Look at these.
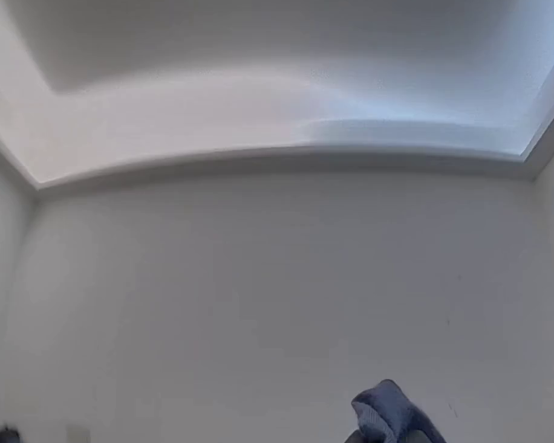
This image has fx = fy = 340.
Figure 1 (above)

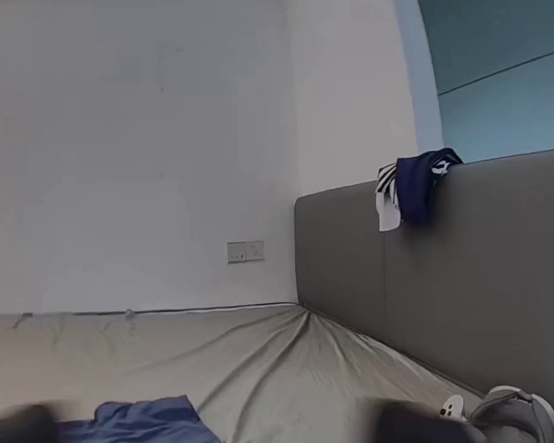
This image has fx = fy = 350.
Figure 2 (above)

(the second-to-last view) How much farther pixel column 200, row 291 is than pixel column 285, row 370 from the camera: 0.8 feet.
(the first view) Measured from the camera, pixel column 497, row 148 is 5.3 feet away.
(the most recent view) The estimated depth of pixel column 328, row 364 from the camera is 2.9 feet.
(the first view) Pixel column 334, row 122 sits 6.0 feet from the camera.
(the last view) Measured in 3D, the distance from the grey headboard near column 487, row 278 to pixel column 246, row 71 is 4.8 feet.
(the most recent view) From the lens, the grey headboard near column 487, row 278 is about 2.1 feet away.
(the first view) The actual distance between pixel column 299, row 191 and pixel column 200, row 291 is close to 2.3 feet.
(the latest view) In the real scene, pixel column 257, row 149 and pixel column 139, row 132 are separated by 1.9 feet, point to point.
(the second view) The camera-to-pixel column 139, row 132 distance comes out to 4.8 feet.
